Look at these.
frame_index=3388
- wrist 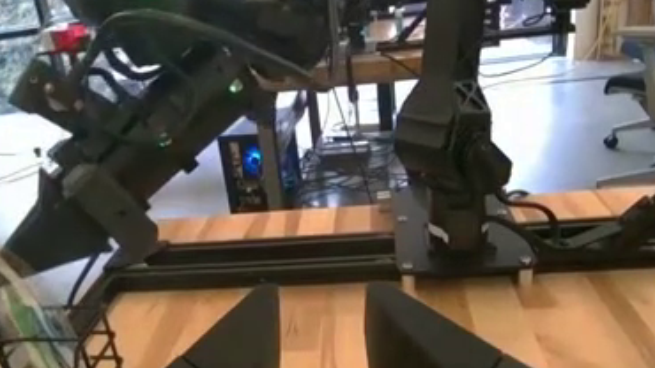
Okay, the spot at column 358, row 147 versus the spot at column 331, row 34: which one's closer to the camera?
That's the spot at column 331, row 34.
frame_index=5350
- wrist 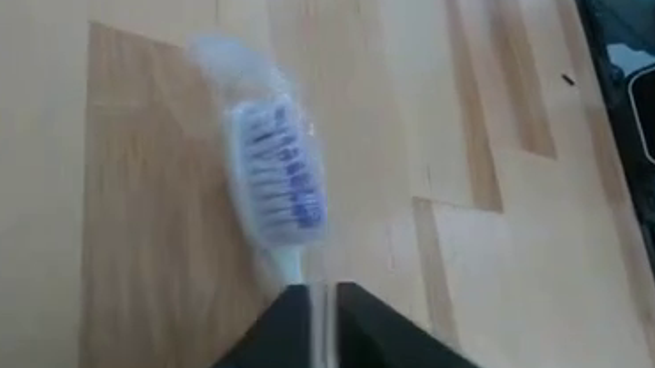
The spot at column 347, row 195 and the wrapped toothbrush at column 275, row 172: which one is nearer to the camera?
The wrapped toothbrush at column 275, row 172, I think.
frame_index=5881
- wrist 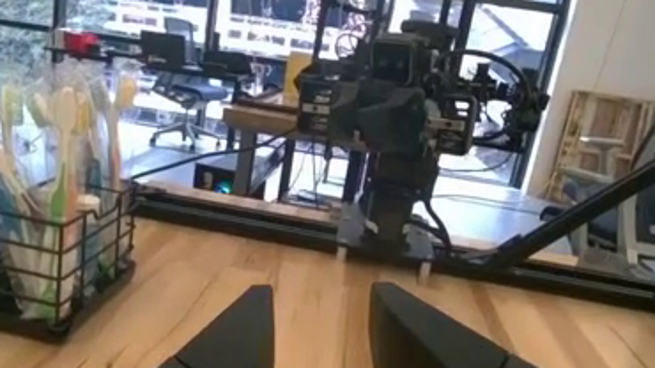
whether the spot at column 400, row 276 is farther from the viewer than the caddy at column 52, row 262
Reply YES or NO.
YES.
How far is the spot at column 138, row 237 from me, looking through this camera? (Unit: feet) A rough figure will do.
Its depth is about 2 ft.
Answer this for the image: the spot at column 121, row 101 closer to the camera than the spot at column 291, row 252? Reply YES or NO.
YES.
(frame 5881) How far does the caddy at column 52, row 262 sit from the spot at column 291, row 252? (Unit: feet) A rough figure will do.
Best guess: 1 ft.
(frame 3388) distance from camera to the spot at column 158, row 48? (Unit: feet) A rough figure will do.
Close to 1 ft.
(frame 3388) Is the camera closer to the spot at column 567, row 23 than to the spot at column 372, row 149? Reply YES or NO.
YES.
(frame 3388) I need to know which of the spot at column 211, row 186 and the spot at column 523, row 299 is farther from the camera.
The spot at column 211, row 186 is the farther one.
